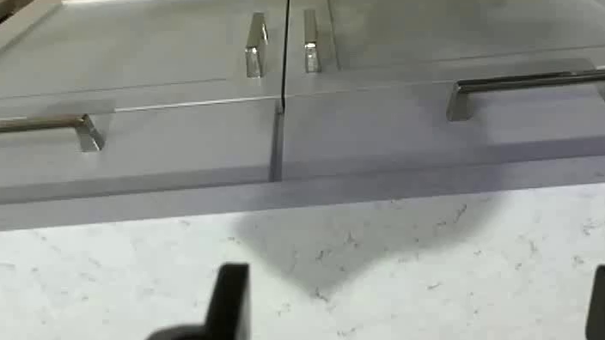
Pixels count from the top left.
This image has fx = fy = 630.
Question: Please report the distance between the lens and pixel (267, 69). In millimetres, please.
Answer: around 692 millimetres

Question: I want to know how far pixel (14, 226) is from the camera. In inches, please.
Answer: around 15.8 inches

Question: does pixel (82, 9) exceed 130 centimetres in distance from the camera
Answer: nope

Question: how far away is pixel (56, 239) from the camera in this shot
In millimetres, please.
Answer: around 399 millimetres

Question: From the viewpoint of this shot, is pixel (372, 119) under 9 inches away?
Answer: nope

